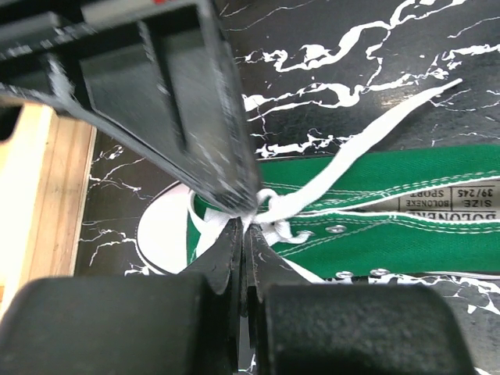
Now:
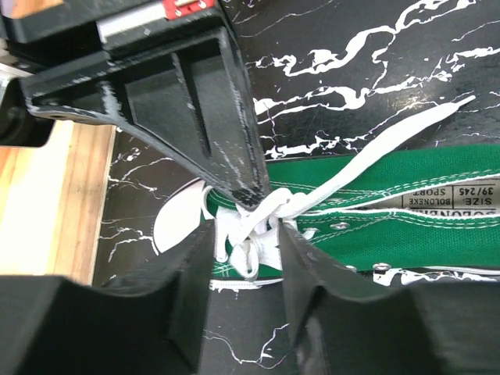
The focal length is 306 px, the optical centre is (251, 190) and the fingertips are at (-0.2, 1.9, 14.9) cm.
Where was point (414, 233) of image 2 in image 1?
[415, 238]
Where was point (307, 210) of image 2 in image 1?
[301, 211]
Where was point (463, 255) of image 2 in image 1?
[466, 260]
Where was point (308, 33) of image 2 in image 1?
[300, 27]
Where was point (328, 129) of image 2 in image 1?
[321, 127]
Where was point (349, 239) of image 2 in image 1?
[346, 243]
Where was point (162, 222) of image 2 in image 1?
[146, 224]
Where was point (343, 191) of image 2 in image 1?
[339, 191]
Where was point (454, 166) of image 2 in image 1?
[455, 167]
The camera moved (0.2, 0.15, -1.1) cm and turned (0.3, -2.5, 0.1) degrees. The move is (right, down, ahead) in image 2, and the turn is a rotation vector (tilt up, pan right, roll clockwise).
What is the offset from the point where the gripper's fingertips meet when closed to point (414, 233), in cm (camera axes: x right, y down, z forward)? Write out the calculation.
Match in image 1: (415, 238)
Lens distortion: small
Corrected for the turn = (415, 238) rotated by (-0.3, 2.5, -0.1) degrees = (433, 241)
Shift in x = 433 - 414 = 19 px
Pixels from centre = 433 - 251 = 182 px
Depth = (focal length * move right - pixels from centre * move ahead) / shift = (306 * 0.2 - 182 * (-1.1)) / 19 = (61.2 - (-200.2)) / 19 = 261.4 / 19 = 13.8 cm
Right of the camera = (x - centre x) * depth / focal length = (414 - 251) * 13.8 / 306 = 7.4 cm
Down from the camera = (y - centre y) * depth / focal length = (233 - 190) * 13.8 / 306 = 1.9 cm
Offset = (right, down, depth) - fingertips = (7.4, 1.9, 13.8) - (-0.2, 1.9, 14.9) = (7.6, 0.0, -1.1) cm
Would the fingertips close on that exact spot? no
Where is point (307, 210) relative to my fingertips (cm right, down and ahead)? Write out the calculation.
Match in image 1: (301, 211)
Lens distortion: small
Corrected for the turn = (301, 211) rotated by (-0.3, 2.5, -0.1) degrees = (315, 213)
Shift in x = 315 - 307 = 8 px, too small to triangulate
Estimated depth ≈ 14.6 cm
Right of the camera = (x - centre x) * depth / focal length = (307 - 251) * 14.6 / 306 = 2.7 cm
Down from the camera = (y - centre y) * depth / focal length = (210 - 190) * 14.6 / 306 = 1.0 cm
Offset = (right, down, depth) - fingertips = (2.7, 1.0, 14.6) - (-0.2, 1.9, 14.9) = (2.9, -0.9, -0.3) cm
Would the fingertips close on that exact spot? maybe
